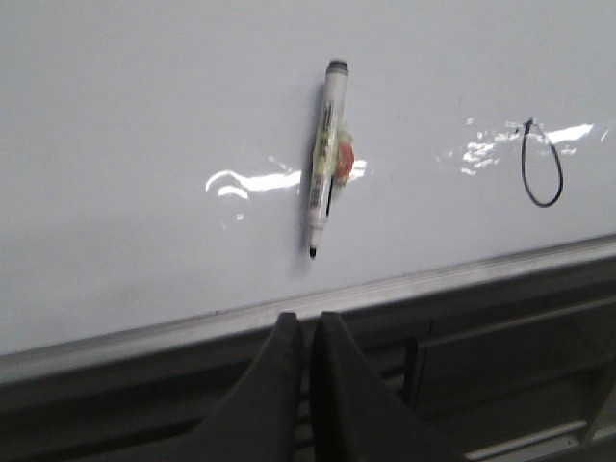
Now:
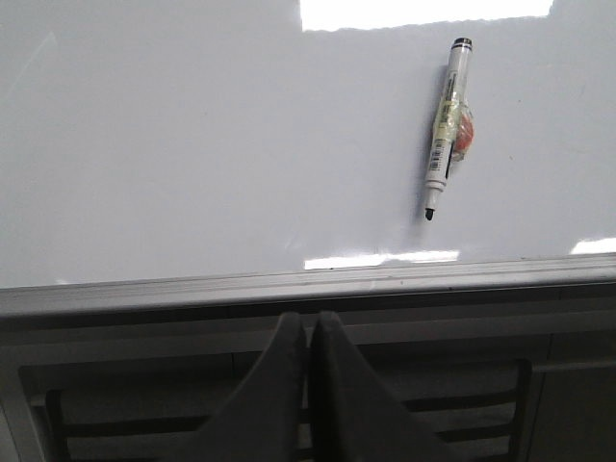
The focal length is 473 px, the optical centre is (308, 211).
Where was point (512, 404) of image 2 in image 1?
[402, 377]
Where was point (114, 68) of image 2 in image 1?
out of view
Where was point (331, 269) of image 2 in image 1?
[217, 312]
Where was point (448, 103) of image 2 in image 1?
[325, 135]
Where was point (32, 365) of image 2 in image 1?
out of view
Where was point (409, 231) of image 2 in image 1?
[295, 264]
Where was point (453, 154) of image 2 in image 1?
[334, 185]
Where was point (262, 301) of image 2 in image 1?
[149, 356]
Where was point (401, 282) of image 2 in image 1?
hidden
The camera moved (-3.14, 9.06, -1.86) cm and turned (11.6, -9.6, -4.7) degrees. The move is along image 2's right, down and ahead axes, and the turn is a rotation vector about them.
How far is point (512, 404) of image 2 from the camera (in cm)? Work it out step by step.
In image 1: (402, 377)
Lens distortion: small
Corrected for the turn = (402, 377) rotated by (-11.6, 9.6, 4.7) degrees = (482, 519)
Parallax in y = 519 - 404 = 115 px
Pixels from centre = 519 - 211 = 308 px
Depth = (focal length * move down - pixels from centre * move ahead) / parallax = (473 * 9.06 - 308 * (-1.86)) / 115 = (4285.38 - (-572.88)) / 115 = 4858.26 / 115 = 42.2 cm
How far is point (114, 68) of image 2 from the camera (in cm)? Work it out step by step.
In image 1: out of view, so can't triangulate
Depth ~ 34.6 cm
